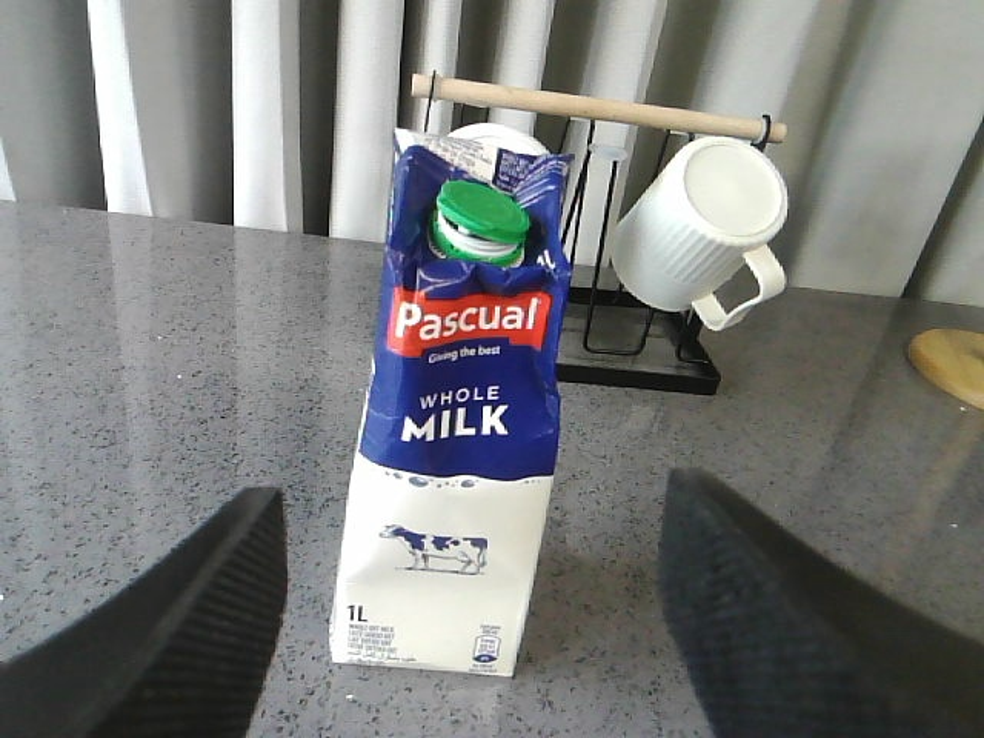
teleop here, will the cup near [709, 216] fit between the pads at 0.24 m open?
Yep.
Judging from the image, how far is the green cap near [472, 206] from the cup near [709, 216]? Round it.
My estimate is 0.25 m.
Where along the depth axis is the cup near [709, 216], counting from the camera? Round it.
Depth: 0.44 m.
